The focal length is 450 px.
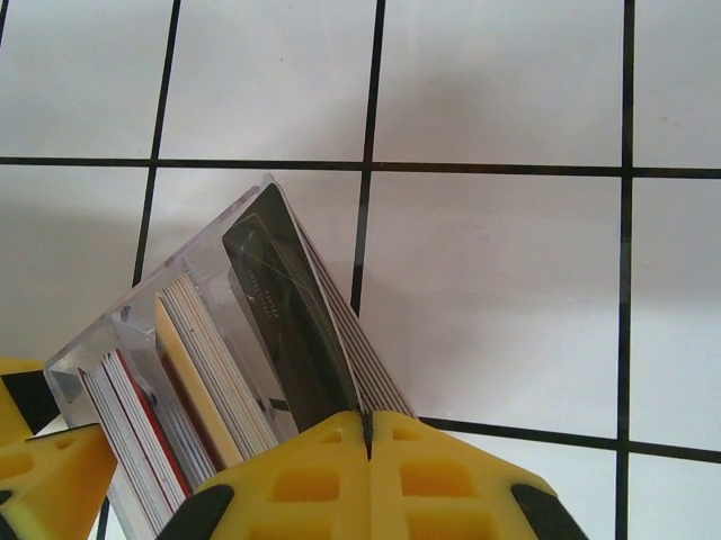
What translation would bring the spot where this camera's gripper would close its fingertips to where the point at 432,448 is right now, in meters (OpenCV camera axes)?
(0.010, -0.006, -0.020)

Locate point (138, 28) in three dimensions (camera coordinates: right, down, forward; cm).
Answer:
(-10.8, -12.0, 21.4)

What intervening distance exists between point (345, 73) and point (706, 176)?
0.147 m

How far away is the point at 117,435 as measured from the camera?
5.13 inches

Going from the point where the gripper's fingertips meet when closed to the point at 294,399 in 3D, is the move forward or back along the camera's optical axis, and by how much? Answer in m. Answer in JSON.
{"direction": "forward", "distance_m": 0.021}

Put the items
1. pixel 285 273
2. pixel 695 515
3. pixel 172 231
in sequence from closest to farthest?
pixel 285 273 → pixel 695 515 → pixel 172 231

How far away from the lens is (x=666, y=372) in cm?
15.6

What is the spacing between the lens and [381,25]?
192 millimetres

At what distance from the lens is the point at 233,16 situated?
20.6 cm

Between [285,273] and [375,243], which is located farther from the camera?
[375,243]

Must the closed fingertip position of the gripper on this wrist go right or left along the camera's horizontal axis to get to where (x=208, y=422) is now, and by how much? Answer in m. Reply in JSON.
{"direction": "left", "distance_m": 0.043}

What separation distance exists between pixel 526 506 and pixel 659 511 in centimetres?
13.5

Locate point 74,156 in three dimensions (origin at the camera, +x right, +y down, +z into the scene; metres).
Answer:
(-0.137, -0.057, 0.211)

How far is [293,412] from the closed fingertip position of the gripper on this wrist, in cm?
2.8

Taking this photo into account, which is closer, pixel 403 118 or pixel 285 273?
pixel 285 273

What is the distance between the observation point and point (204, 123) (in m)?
0.201

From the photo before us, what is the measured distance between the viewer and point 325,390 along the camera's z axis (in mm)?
109

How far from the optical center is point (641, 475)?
0.504ft

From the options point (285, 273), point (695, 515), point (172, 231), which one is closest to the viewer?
point (285, 273)

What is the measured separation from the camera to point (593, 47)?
0.175m

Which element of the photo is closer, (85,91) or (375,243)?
(375,243)

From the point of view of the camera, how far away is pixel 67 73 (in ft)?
0.716

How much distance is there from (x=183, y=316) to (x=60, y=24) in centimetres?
19.9

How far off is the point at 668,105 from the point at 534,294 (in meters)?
0.089

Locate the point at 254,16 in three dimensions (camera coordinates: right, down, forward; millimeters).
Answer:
(-49, -120, 204)

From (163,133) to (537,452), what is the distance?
0.680 ft

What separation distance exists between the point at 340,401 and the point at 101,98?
0.198m
